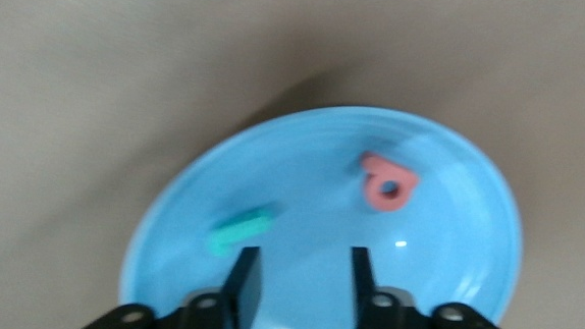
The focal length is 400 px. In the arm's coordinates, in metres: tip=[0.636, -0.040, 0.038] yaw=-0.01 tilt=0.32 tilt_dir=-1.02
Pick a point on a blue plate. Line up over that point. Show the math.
Blue plate: at (277, 188)
Where the gripper would land: (295, 217)
Offset right in the image: about -0.008 m
Offset up in the image: about 0.017 m
Image right, in the arm's axes = (cos(yaw), sin(yaw)) = (cos(-0.01), sin(-0.01)) = (1.000, -0.010)
Image up, in the arm's axes = (-sin(yaw), cos(yaw)) = (0.010, 1.000)
Move = offset right * image right + offset up * image up = -0.008 * (1.000, -0.010) + 0.017 * (0.010, 1.000) = (-0.008, 0.017) m
Goal = tip + move = (0.636, -0.040) + (-0.008, 0.017) = (0.628, -0.023) m
Length of the move = sqrt((-0.008)^2 + 0.017^2) = 0.019 m
Lined up before moving (within 0.02 m)? 0.019 < 0.02, so yes
